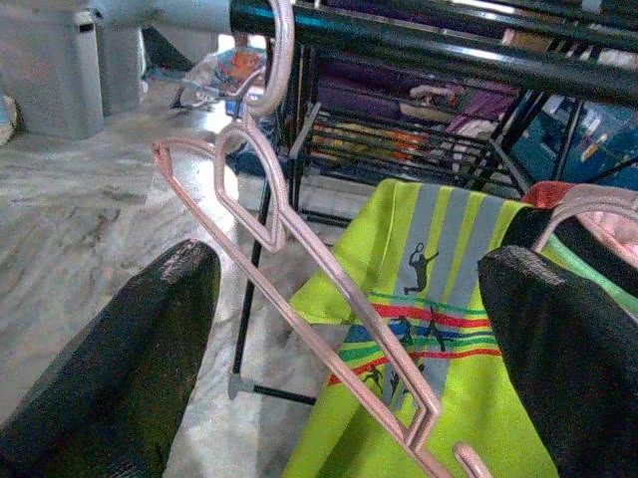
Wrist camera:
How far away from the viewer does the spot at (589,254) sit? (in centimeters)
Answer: 24.4 cm
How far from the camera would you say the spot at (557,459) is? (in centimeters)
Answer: 7.6 cm
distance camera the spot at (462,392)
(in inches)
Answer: 12.4 in
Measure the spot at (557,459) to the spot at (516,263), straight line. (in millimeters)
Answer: 38 mm
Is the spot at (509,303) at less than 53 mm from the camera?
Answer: No
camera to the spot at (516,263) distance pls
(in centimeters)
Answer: 8.8 cm
